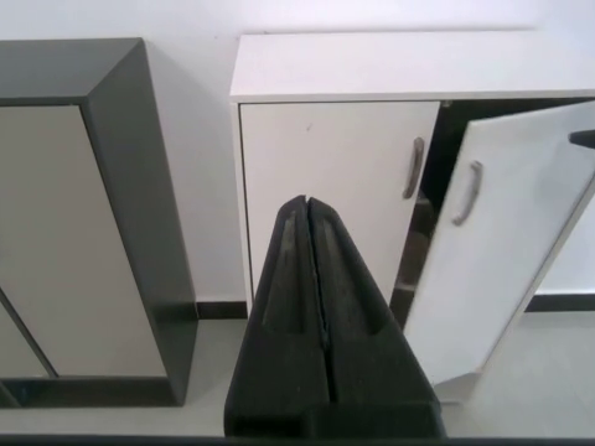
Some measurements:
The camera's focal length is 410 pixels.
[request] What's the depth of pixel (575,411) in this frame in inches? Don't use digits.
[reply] forty inches
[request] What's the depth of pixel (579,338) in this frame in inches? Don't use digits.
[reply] forty-five inches
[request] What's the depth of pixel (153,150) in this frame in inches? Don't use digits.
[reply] twenty-nine inches
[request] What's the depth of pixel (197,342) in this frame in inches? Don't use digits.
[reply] forty-three inches
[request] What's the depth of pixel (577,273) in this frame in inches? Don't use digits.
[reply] forty-seven inches
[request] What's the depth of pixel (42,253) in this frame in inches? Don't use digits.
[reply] twenty-five inches
